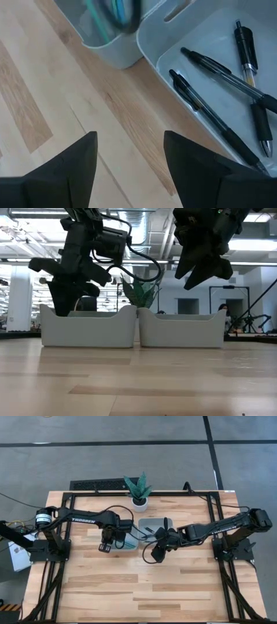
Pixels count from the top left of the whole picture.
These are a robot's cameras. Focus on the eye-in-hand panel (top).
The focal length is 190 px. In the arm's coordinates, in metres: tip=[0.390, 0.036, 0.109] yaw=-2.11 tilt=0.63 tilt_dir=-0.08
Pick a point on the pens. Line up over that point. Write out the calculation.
Pens: pixel (240, 84)
Where the gripper would land: (152, 140)
Gap right in the image: about 0.094 m
Gap up in the image: about 0.055 m
Image right, in the arm's axes = (cos(yaw), sin(yaw)) = (cos(-2.11), sin(-2.11)) = (-0.513, -0.858)
Image up, in the arm's axes = (-sin(yaw), cos(yaw)) = (0.858, -0.513)
Move = gap right * image right + gap up * image up = 0.094 * (-0.513, -0.858) + 0.055 * (0.858, -0.513) = (-0.001, -0.109) m
Target = tip + move = (0.390, 0.036) + (-0.001, -0.109) = (0.389, -0.073) m
Distance to move = sqrt((-0.001)^2 + (-0.109)^2) = 0.109 m
Lined up to begin with (within 0.02 m)? 0.109 >= 0.02, so no
